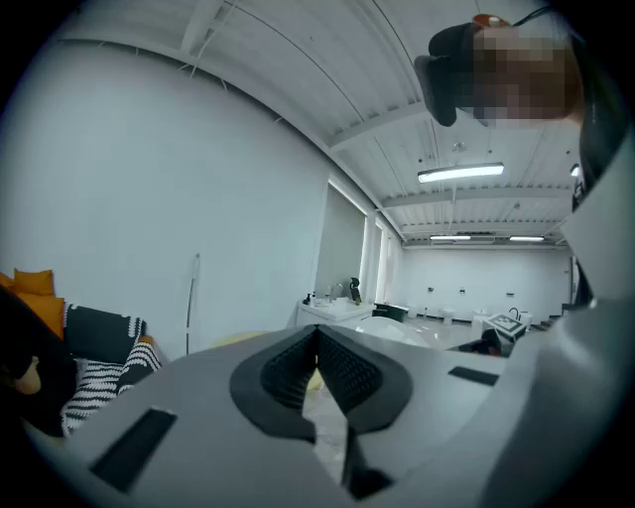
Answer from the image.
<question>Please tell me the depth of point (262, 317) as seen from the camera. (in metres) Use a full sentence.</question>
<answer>Looking through the camera, point (262, 317) is about 1.17 metres away.</answer>
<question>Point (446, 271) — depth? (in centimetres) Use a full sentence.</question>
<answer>Point (446, 271) has a depth from the camera of 365 centimetres.</answer>
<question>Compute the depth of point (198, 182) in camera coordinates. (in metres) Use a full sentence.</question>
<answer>The camera sees point (198, 182) at a depth of 0.76 metres.</answer>
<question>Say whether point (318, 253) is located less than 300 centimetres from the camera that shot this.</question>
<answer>yes</answer>
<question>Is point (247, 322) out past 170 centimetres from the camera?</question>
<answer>no</answer>
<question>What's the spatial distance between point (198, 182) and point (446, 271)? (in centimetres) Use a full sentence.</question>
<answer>Measured point to point, point (198, 182) and point (446, 271) are 555 centimetres apart.</answer>
